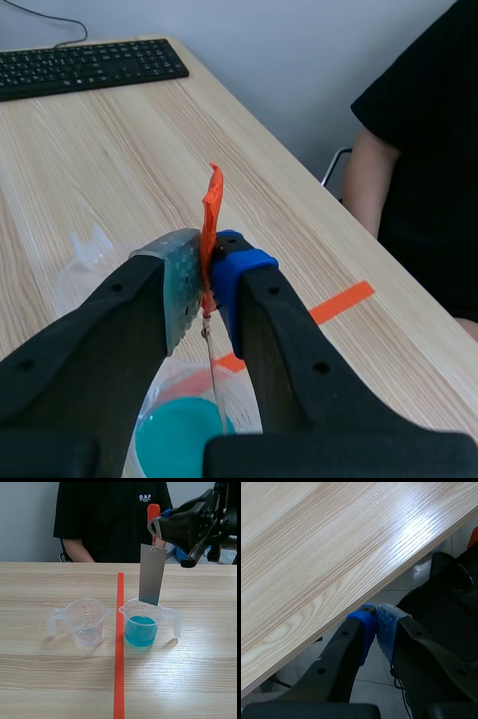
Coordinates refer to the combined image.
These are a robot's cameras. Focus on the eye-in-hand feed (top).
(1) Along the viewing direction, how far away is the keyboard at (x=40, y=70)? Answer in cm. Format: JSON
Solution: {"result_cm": 63.3}
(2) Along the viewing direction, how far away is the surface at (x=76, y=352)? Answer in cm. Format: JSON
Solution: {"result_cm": 6.8}
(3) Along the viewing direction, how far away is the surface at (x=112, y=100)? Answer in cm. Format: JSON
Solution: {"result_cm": 63.9}
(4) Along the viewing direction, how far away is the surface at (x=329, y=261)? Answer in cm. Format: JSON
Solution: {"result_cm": 49.4}
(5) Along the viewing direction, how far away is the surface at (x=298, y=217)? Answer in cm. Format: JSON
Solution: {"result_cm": 53.5}
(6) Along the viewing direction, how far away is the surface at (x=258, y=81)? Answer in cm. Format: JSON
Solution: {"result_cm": 85.0}
